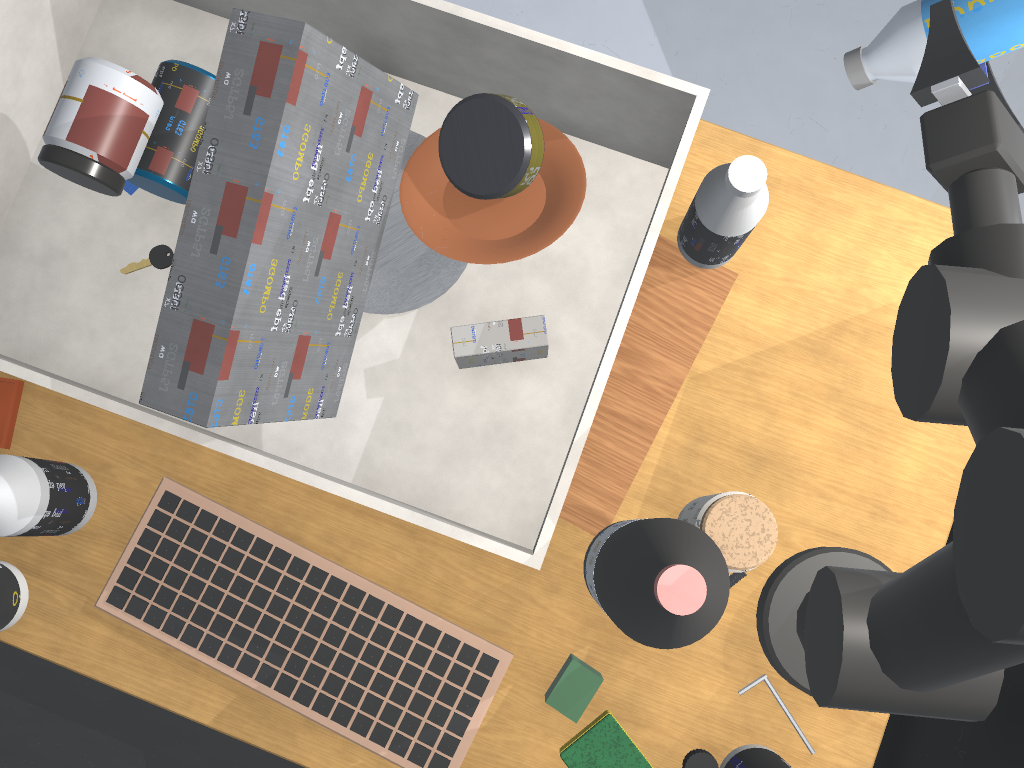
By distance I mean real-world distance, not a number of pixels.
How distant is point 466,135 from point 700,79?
3.527 feet

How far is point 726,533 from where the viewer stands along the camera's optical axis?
793mm

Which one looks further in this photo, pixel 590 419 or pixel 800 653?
pixel 800 653

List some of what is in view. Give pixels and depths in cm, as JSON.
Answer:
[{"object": "plate", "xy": [493, 219], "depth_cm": 86.1}, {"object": "bottle", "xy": [911, 32], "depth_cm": 72.5}]

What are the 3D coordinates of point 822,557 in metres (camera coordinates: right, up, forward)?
(0.271, -0.151, 0.890)

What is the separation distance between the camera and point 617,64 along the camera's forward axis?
814 mm

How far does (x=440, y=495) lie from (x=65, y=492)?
0.325 metres

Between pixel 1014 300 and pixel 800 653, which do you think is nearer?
pixel 1014 300

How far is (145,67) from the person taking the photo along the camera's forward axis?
999 millimetres

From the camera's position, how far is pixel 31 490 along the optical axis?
830 millimetres

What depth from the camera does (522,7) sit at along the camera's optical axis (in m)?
1.814

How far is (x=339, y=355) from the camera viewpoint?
862 mm

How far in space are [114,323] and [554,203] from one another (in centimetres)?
43.5

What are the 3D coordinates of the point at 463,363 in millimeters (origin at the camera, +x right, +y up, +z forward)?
(-44, 19, 922)

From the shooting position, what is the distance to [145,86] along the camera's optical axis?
842 mm

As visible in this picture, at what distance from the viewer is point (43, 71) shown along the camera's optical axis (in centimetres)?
95.8

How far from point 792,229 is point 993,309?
0.377 meters

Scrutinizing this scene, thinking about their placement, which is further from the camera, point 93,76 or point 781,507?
point 781,507
